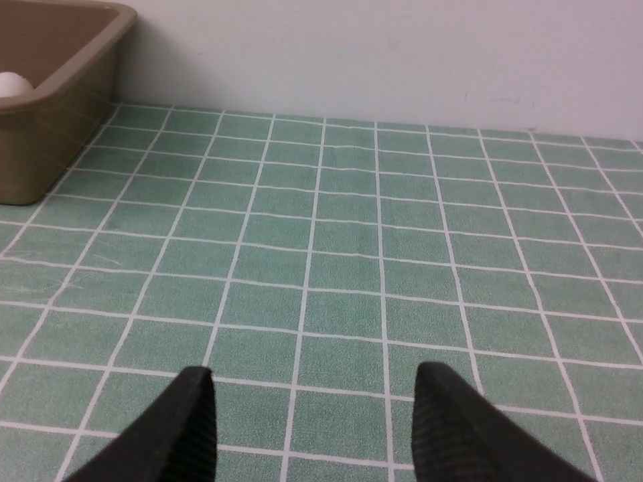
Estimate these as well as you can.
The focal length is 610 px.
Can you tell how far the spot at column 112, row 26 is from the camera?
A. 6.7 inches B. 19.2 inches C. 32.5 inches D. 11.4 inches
B
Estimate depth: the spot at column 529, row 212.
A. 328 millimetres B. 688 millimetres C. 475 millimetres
C
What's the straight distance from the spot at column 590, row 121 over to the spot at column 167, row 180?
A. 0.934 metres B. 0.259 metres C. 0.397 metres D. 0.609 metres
C
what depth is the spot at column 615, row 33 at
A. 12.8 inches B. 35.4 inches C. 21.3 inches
C
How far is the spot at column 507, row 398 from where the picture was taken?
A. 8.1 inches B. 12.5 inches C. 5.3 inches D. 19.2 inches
B
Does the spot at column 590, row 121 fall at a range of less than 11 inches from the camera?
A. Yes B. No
B
